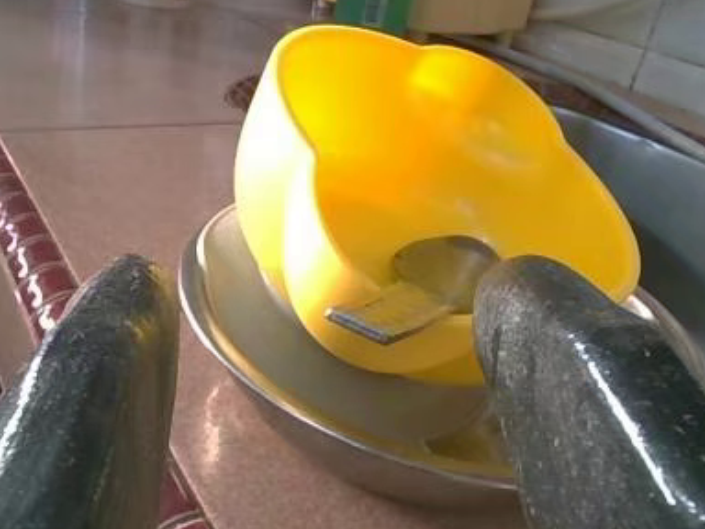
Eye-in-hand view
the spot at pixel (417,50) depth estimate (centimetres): 24.0
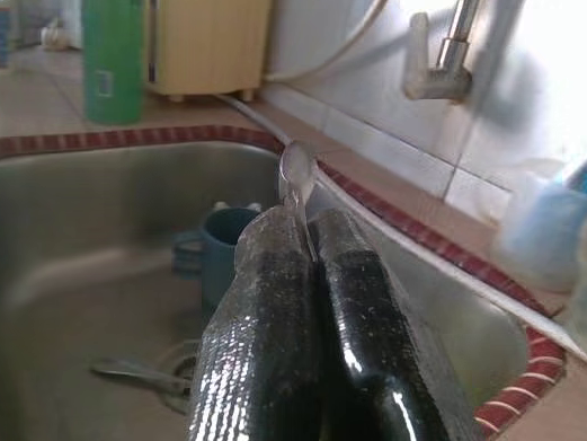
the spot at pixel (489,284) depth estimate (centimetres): 34.7
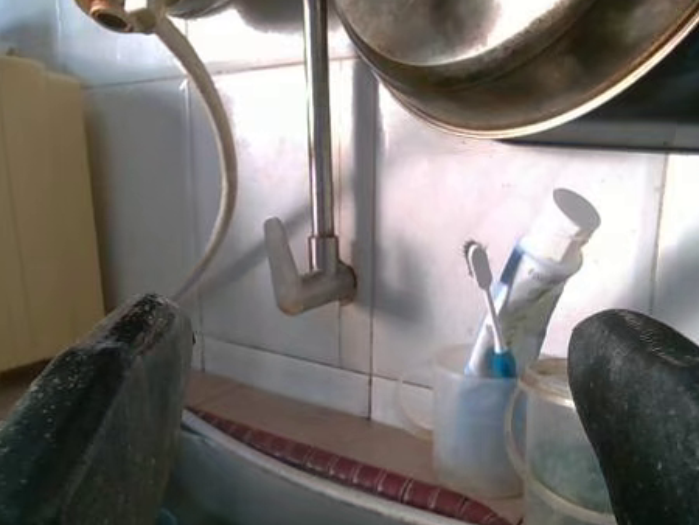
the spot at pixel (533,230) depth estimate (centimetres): 33.0
